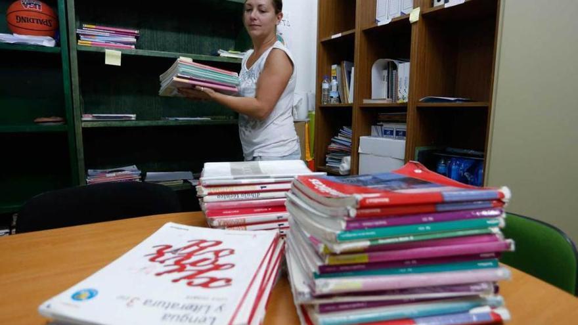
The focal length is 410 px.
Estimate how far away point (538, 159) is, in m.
1.642
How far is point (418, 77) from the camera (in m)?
2.158
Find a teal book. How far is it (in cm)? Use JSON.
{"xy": [420, 228], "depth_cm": 57.4}
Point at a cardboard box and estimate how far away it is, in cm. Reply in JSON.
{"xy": [380, 154], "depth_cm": 243.8}
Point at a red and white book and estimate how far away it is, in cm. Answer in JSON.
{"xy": [255, 170], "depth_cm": 101.9}
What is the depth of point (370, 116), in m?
2.661
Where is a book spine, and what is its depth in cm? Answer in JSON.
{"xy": [406, 281], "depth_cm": 57.1}
